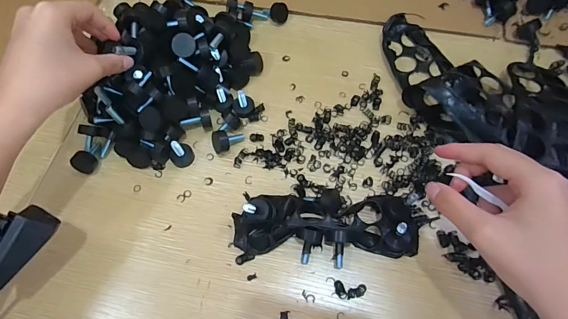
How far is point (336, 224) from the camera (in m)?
0.311
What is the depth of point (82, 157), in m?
0.362
